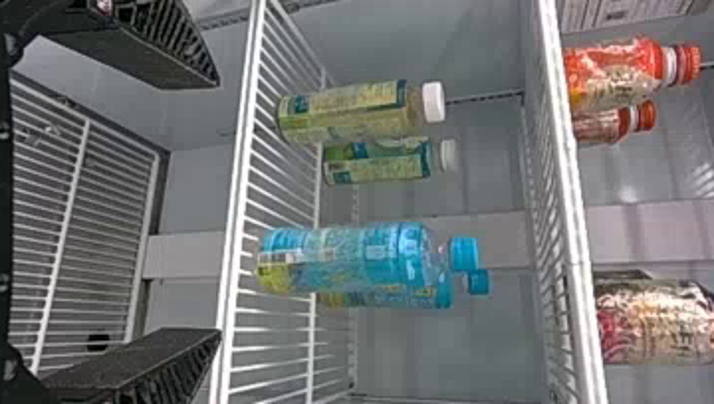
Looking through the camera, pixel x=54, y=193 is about 28 inches away.
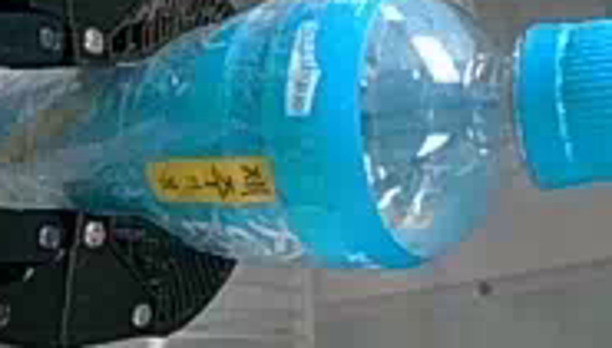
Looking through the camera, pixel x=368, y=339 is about 21 inches away.
